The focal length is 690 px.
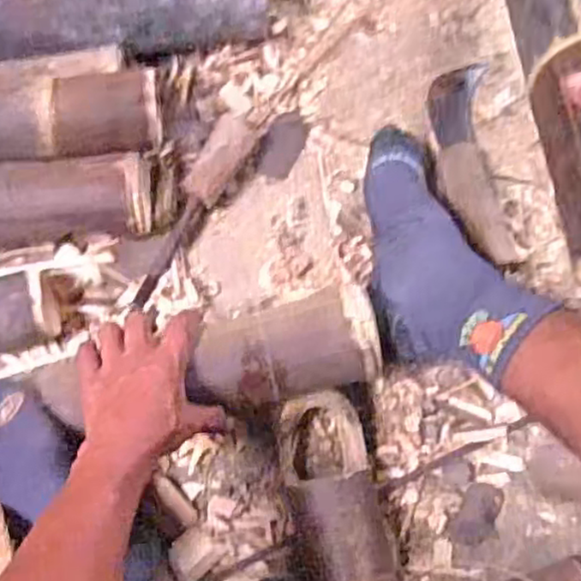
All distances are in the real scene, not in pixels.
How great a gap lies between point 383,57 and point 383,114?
0.194 feet

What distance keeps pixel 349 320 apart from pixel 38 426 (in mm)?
277

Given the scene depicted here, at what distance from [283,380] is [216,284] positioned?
6.47 inches

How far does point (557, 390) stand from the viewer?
0.55 metres

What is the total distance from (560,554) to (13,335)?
559 mm

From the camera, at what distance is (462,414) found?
69.3 centimetres

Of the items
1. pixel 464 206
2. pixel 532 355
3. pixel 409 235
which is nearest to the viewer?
pixel 532 355

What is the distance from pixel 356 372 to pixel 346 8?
39.7 cm

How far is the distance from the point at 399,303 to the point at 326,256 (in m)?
0.12

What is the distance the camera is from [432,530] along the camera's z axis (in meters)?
0.66

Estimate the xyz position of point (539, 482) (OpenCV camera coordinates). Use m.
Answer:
(0.238, 0.189, 0.679)

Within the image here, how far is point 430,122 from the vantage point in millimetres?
765

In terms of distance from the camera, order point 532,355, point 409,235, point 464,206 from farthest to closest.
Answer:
point 464,206, point 409,235, point 532,355

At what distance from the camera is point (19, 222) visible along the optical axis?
2.235 feet

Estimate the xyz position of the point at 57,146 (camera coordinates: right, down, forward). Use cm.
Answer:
(-21.0, -12.3, 63.9)

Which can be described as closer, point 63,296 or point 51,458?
point 51,458

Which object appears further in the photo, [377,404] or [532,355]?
[377,404]

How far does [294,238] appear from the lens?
0.73 m

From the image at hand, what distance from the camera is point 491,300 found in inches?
23.13

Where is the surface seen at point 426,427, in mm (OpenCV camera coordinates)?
(132, 138, 686)

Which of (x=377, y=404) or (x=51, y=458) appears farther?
(x=377, y=404)

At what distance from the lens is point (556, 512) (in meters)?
0.67

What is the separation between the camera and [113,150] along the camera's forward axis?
660mm
